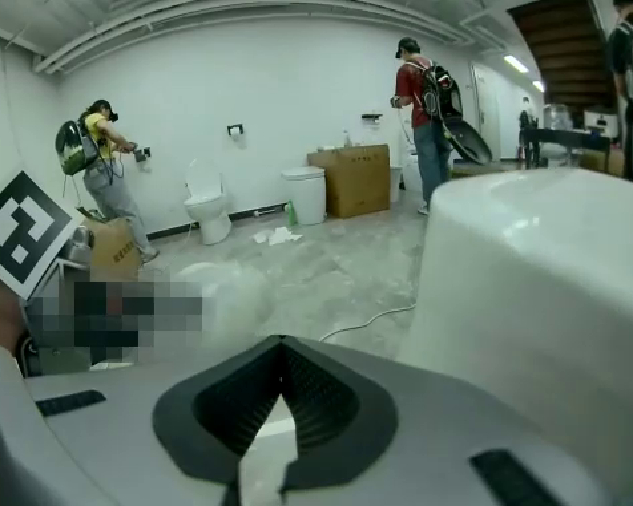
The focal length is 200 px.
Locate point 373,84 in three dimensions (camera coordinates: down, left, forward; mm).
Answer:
(-2183, -832, 2154)

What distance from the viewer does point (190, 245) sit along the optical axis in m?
1.667

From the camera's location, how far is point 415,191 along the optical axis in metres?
2.599

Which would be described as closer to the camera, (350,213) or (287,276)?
(287,276)

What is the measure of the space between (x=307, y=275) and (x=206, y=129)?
199.2 cm

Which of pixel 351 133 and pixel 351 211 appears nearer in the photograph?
pixel 351 211

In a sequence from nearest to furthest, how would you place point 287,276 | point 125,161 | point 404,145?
1. point 287,276
2. point 125,161
3. point 404,145

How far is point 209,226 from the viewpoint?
1.600 m

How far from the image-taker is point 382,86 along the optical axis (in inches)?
86.85

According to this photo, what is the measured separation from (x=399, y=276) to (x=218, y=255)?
1226 mm

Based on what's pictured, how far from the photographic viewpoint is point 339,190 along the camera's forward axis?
174.2cm

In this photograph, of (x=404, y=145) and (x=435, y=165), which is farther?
(x=404, y=145)

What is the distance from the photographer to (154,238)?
1.982m

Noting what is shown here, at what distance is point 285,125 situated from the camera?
2.042 metres

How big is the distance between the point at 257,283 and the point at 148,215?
259.2cm

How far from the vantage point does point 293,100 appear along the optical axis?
6.388 feet

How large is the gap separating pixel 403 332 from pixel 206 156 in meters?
2.366

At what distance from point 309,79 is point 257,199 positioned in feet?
5.265

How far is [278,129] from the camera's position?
2.034 m

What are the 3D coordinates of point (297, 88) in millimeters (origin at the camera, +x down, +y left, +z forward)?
(-1900, 154, 1899)

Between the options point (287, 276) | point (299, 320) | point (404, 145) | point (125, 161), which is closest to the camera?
point (299, 320)

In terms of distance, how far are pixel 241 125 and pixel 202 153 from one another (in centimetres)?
53.9

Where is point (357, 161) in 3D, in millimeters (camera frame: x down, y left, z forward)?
(-798, -375, 1680)
